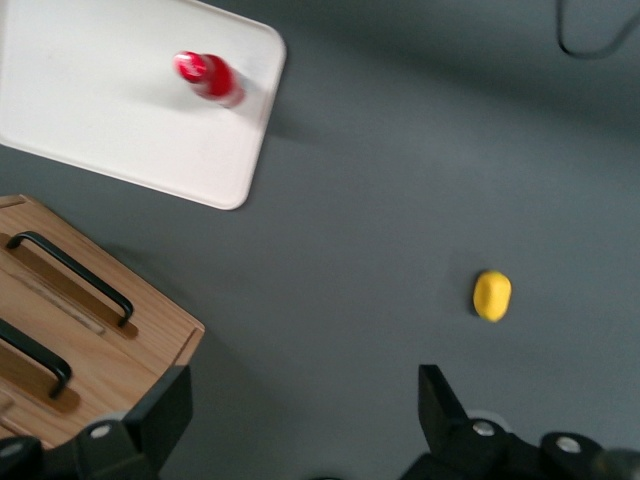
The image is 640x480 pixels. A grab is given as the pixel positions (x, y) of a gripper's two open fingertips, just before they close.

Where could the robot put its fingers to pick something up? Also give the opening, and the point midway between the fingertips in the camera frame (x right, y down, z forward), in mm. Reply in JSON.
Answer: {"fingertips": [[464, 292], [512, 298]], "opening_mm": 84, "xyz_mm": [268, 90, 628]}

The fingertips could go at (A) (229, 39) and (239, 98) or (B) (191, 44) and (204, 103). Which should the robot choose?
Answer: B

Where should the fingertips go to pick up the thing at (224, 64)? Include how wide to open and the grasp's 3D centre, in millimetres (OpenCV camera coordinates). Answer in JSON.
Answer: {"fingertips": [[196, 33], [212, 111]], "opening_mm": 84, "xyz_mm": [-136, -189, 435]}

